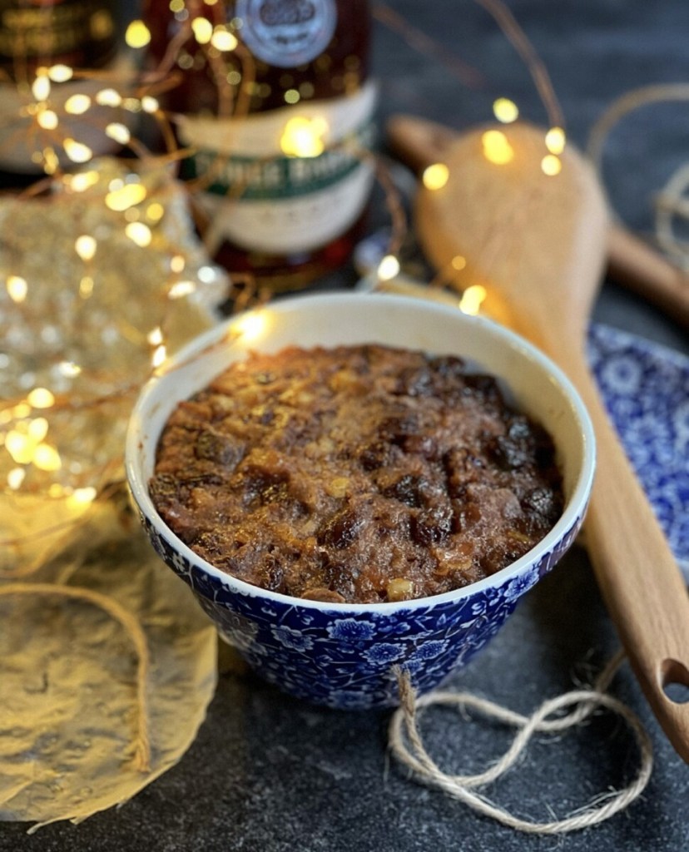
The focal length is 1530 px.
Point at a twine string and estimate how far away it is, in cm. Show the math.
Location: (527, 729)
Edges: (391, 739), (651, 759)
Size in the image = √((651 − 391)² + (759 − 739)²) = 261 px
Actual size ≈ 7.7 cm
Distance from the camera = focal length × actual size / size in the image = 1530 × 7.7 / 261 = 45.1 cm
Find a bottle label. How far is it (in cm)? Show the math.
Location: (281, 180)
Edges: (201, 194), (368, 156)
Size in the image = √((368 − 201)² + (194 − 156)²) = 171 px
Actual size ≈ 6.8 cm
Distance from the camera = focal length × actual size / size in the image = 1530 × 6.8 / 171 = 60.8 cm
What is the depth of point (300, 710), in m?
0.470
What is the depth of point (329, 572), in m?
0.422
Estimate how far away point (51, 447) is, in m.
0.542
